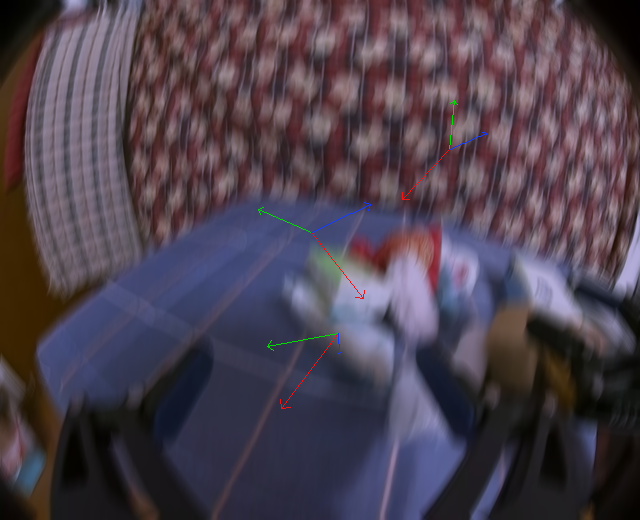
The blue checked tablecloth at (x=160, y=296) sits 0.235 meters from the camera.
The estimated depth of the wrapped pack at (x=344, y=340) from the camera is 0.154 meters.
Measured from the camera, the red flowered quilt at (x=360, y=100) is 0.394 meters away.
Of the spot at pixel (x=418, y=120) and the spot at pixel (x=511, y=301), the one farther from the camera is the spot at pixel (x=418, y=120).
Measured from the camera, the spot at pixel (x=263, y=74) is 0.407 meters away.
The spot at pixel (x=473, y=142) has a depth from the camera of 0.374 meters.
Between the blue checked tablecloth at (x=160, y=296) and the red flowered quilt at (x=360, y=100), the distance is 0.484 meters.
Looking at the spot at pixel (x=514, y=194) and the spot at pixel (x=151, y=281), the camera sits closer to the spot at pixel (x=151, y=281).
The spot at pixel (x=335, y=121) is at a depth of 0.438 meters.
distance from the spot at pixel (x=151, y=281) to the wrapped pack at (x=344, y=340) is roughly 0.245 meters
